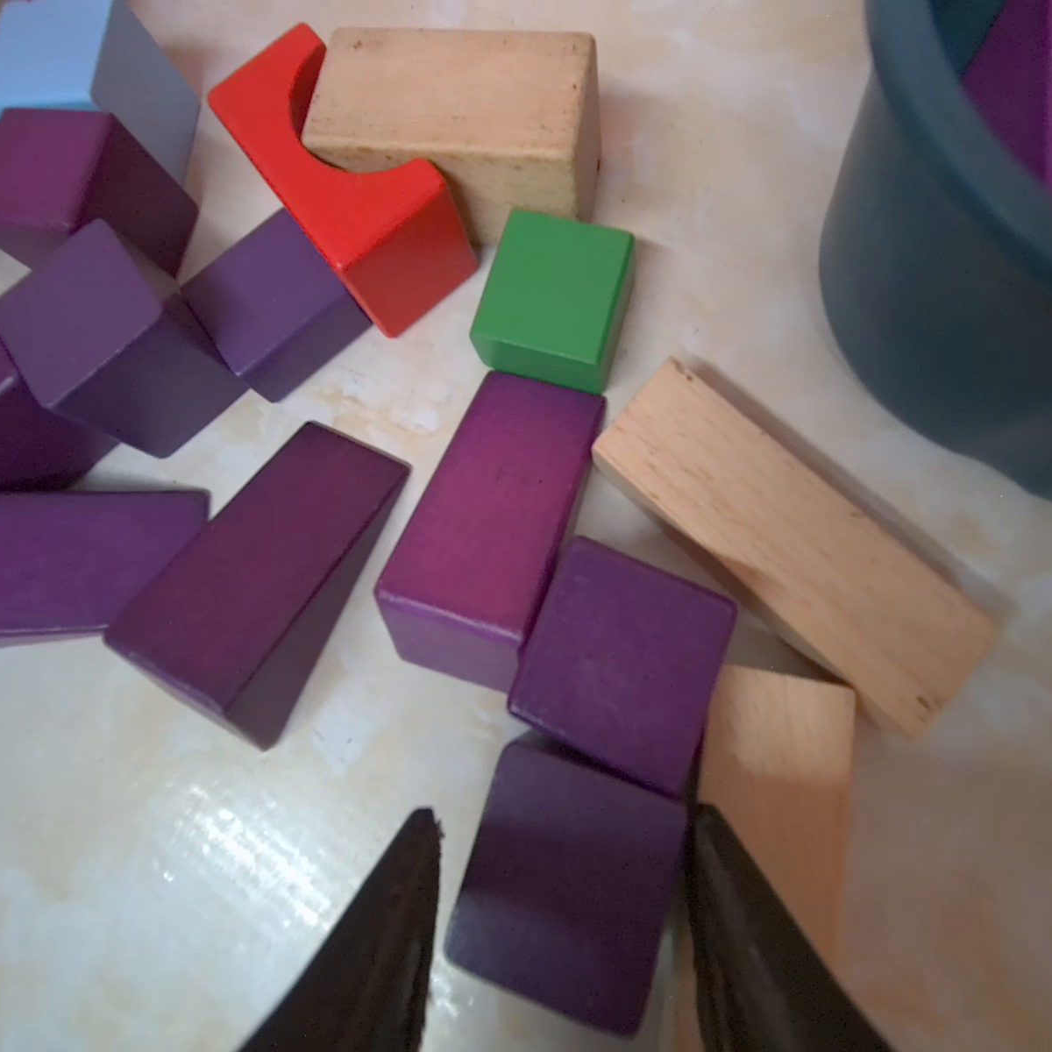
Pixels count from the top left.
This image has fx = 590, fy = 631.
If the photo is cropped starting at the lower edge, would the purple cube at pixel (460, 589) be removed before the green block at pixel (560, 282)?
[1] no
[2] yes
2
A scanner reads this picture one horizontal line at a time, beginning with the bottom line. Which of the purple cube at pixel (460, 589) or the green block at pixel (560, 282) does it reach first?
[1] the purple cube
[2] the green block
1
